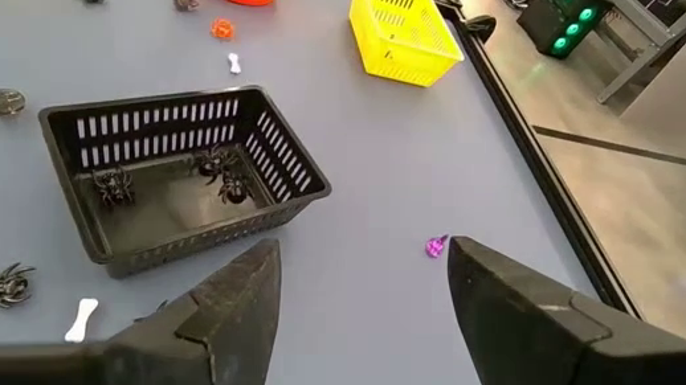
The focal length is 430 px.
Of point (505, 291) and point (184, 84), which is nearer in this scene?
point (505, 291)

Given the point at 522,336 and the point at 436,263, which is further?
the point at 436,263

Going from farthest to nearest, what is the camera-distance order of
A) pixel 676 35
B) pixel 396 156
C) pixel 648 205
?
pixel 676 35 > pixel 648 205 > pixel 396 156

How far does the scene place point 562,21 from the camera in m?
3.176

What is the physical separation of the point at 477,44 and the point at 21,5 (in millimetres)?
575

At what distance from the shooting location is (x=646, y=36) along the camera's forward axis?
278.5cm

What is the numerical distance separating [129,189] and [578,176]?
243.8 centimetres

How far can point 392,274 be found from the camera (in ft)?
1.134

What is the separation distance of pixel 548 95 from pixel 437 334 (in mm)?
2870

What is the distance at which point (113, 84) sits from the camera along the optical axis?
35.0 centimetres

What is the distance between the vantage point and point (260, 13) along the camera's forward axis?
0.505 metres

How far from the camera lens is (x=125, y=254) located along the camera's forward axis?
0.218m

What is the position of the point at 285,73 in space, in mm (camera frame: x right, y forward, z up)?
(-61, 453, 125)

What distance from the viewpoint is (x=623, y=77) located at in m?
3.017

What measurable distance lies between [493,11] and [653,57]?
115.7cm

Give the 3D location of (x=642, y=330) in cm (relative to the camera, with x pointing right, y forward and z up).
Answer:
(4.3, 6.4, -2.0)

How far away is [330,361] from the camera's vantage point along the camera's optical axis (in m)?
0.281
